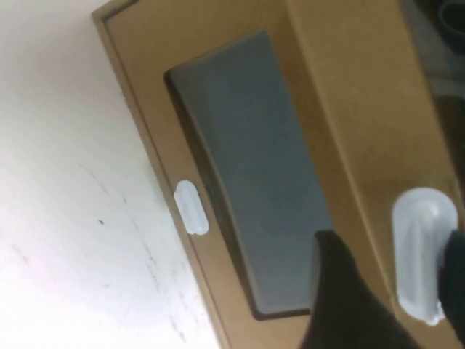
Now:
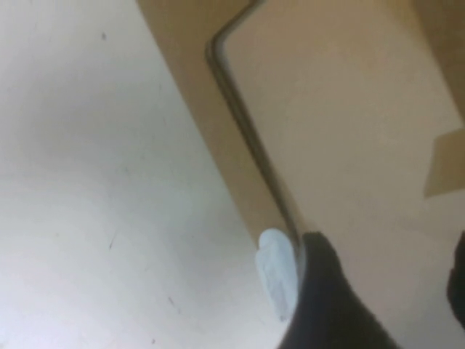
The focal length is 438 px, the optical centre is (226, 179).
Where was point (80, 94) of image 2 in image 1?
out of view
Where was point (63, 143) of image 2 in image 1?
out of view
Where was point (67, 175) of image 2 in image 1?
out of view
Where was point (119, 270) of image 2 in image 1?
out of view
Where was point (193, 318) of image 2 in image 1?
out of view
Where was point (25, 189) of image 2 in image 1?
out of view
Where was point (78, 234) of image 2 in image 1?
out of view
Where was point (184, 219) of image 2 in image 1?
out of view
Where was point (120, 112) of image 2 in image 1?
out of view
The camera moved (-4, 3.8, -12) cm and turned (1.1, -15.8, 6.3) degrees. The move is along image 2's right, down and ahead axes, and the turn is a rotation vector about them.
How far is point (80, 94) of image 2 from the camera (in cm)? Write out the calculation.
Match in image 1: out of view, so can't triangulate
Estimated depth: about 26.5 cm
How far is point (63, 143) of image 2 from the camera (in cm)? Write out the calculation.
Match in image 1: out of view, so can't triangulate
Estimated depth: about 24.5 cm
